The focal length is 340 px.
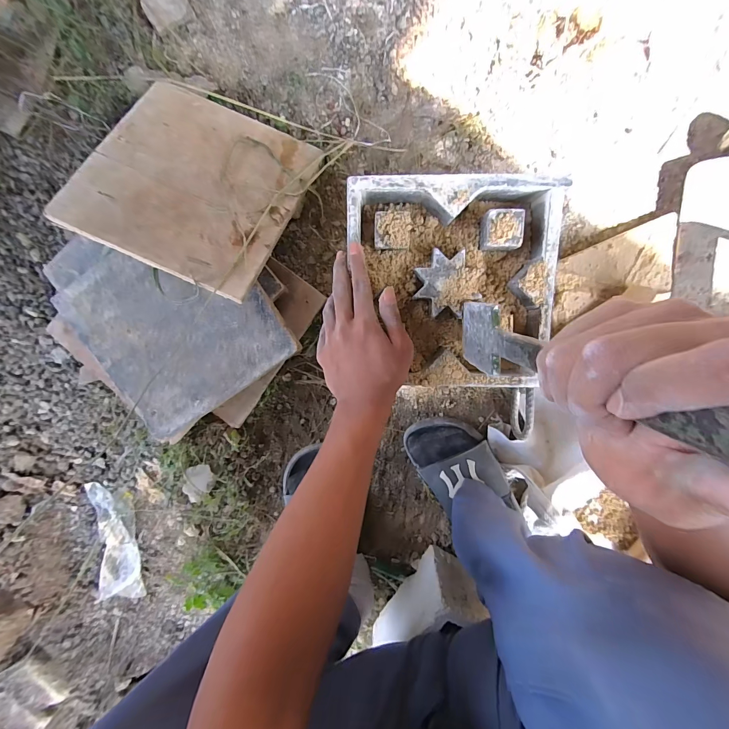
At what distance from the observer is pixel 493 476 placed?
48.9 cm

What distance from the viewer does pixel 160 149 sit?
1.409 feet

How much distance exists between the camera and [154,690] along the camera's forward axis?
0.857ft

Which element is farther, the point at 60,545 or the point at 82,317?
the point at 60,545

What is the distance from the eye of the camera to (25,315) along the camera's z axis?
1.684 feet

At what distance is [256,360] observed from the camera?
461 mm

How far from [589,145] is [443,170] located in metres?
0.196

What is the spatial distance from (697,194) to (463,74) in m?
0.344

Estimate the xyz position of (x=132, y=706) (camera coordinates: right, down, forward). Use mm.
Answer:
(-173, 255, 250)

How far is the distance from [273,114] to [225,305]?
285 millimetres

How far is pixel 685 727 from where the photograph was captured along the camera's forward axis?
0.373ft

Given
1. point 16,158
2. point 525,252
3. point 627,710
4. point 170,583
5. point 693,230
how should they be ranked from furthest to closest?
1. point 170,583
2. point 16,158
3. point 693,230
4. point 525,252
5. point 627,710

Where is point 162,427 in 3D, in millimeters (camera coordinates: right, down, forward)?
(-286, 89, 477)

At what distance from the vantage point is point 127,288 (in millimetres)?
456

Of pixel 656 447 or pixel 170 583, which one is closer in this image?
pixel 656 447

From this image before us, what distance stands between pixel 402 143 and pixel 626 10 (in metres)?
0.310

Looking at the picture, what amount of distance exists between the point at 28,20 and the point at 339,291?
1.865 feet

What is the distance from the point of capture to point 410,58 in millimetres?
458

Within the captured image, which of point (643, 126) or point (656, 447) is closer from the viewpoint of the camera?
point (656, 447)

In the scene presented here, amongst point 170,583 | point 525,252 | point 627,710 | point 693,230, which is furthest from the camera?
point 170,583

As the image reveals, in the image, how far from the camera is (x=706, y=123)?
44.6cm

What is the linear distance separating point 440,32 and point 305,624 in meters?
0.680

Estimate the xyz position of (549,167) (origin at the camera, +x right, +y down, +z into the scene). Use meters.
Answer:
(0.257, -0.275, 0.468)
